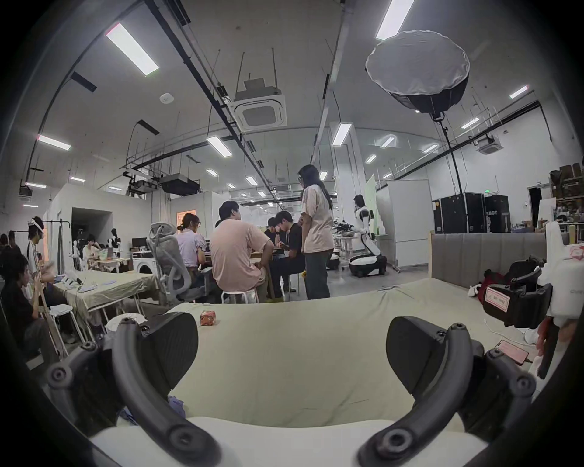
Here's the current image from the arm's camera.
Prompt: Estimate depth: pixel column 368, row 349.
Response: roughly 52 cm

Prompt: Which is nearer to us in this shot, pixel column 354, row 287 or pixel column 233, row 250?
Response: pixel column 233, row 250

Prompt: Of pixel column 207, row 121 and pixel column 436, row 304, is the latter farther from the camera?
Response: no

